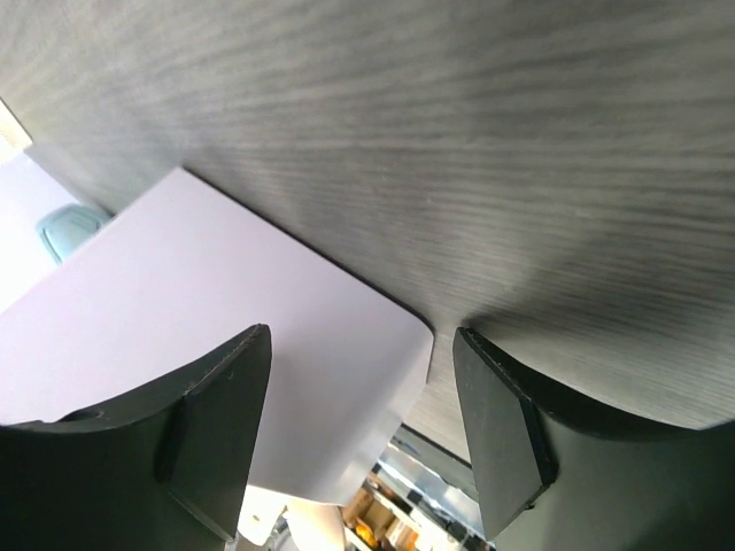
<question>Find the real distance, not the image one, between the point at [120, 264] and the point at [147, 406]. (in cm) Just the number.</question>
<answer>11.4</answer>
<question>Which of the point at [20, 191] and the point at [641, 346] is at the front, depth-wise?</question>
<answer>point at [641, 346]</answer>
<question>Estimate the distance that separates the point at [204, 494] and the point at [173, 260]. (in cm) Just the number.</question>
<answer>10.6</answer>
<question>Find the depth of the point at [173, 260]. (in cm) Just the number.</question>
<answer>17.2</answer>
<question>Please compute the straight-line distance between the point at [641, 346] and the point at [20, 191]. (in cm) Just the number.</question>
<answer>84.1</answer>
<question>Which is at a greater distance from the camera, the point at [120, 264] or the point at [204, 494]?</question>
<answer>point at [120, 264]</answer>
